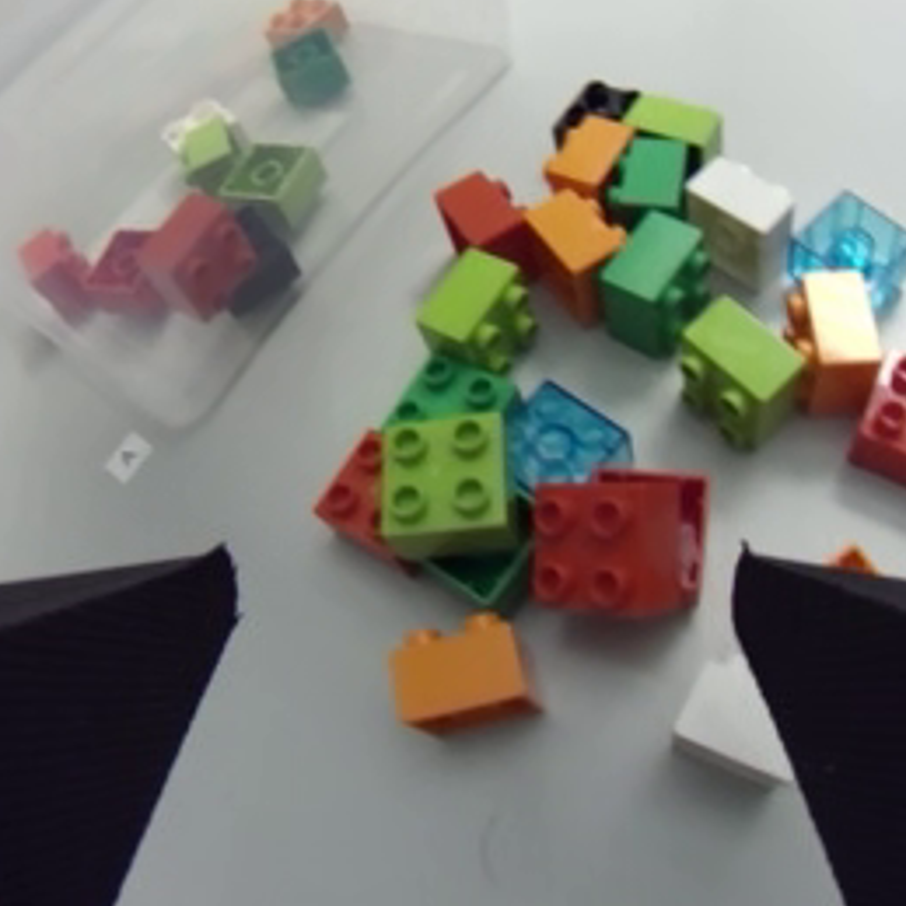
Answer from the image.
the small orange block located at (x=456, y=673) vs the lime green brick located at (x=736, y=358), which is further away The lime green brick
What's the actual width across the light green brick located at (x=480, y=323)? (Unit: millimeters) 36 millimeters
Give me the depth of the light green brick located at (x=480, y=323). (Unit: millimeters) 236 millimeters
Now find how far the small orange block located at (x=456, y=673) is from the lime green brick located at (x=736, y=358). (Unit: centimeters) 11.1 centimeters
